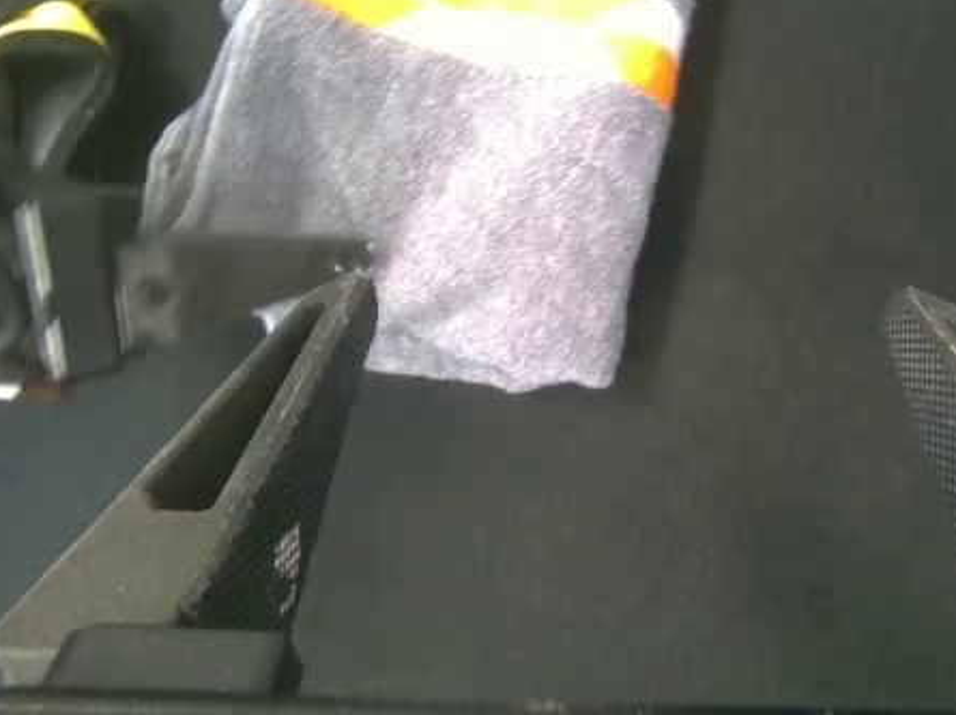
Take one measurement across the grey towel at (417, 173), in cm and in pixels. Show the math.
Physical size ≈ 16.3 cm
Edges: (216, 65), (628, 287)
Apparent size = √((628 - 216)² + (287 - 65)²) = 468 px
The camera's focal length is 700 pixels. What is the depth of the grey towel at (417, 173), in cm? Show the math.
Depth = focal length × physical size / apparent size = 700 × 16.3 / 468 = 24.4 cm
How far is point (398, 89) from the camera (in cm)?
25.4
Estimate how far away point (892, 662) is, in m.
0.25
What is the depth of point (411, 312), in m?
0.26
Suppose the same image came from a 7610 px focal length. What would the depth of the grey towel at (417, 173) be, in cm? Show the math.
Depth = focal length × physical size / apparent size = 7610 × 16.3 / 468 = 265.0 cm
